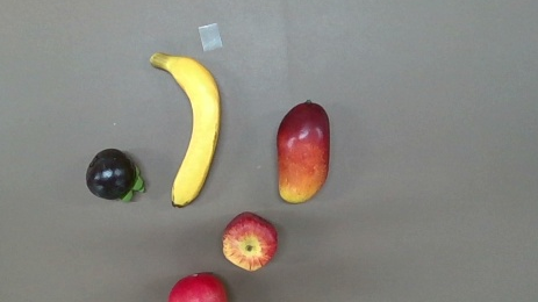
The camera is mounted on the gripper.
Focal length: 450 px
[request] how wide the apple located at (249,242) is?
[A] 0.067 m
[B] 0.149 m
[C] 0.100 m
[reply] [A]
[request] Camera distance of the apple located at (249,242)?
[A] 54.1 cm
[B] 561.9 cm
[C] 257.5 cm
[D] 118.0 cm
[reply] [A]
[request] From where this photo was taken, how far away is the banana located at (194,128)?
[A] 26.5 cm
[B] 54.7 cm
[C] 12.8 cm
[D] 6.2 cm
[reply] [B]
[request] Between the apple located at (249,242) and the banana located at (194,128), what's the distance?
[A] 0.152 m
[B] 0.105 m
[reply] [A]
